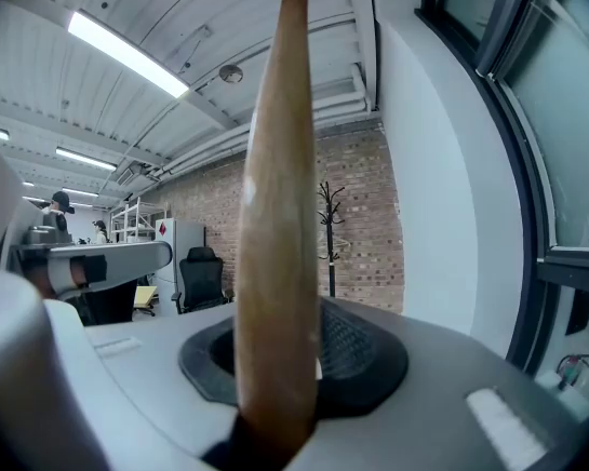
What's the camera's distance to pixel 232,284?
Options: 48 cm | 23 cm | 101 cm | 212 cm

212 cm

Is the distance from the camera to pixel 376,159 greater than the distance to pixel 219,143?
Options: Yes | No

No

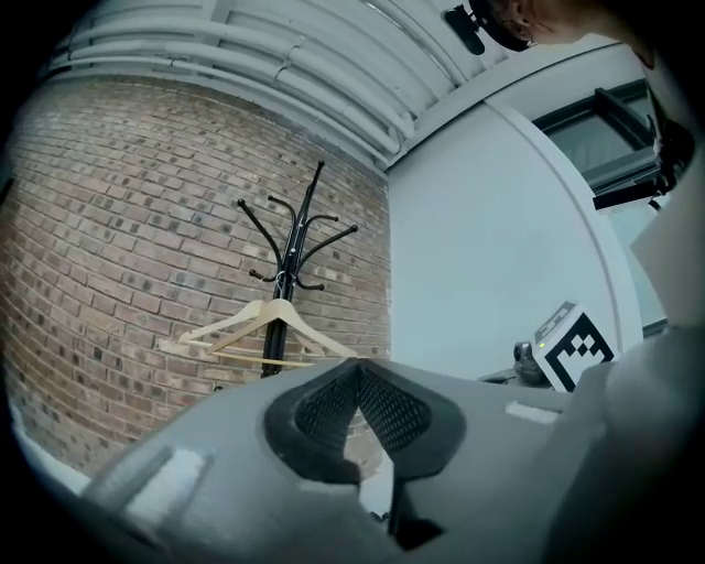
What's the camera's distance to pixel 358,312?
Options: 45 cm | 83 cm

83 cm

Is the distance from the camera to pixel 387,219 greater than the distance to pixel 315,205?
Options: No | Yes

Yes

